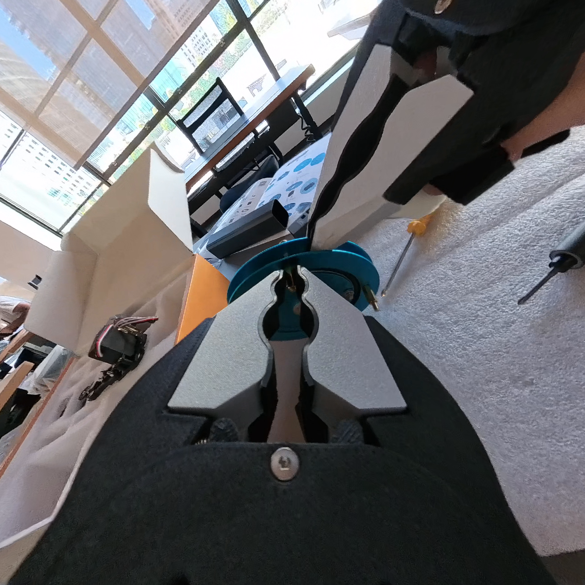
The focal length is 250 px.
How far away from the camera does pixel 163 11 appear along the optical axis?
231.5cm

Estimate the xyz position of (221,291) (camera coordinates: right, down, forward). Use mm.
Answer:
(-108, -2, 375)

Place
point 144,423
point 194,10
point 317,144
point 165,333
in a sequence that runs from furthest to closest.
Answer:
point 194,10, point 317,144, point 165,333, point 144,423

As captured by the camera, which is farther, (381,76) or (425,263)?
(425,263)

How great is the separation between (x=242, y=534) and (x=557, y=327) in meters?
0.193

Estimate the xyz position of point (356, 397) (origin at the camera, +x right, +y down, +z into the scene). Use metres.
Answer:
(0.017, 0.028, 0.067)

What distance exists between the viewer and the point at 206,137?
6.027ft

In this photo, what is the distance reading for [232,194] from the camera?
1801 mm

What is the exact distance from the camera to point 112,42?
2398mm

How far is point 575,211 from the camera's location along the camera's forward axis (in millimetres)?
173

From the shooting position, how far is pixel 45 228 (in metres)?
3.439

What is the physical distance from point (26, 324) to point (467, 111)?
0.635m

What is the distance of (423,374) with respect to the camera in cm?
7.3

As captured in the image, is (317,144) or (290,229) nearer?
(290,229)

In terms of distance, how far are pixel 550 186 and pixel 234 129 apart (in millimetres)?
1581

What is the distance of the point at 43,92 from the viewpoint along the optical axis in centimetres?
255.2

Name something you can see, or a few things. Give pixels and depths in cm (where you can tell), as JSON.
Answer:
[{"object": "yellow-handled screwdriver", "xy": [417, 228], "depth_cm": 23.9}, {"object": "black-handled driver", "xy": [557, 269], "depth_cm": 15.0}, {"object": "brass standoff", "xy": [289, 280]}]

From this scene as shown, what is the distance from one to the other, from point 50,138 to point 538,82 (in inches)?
168.63
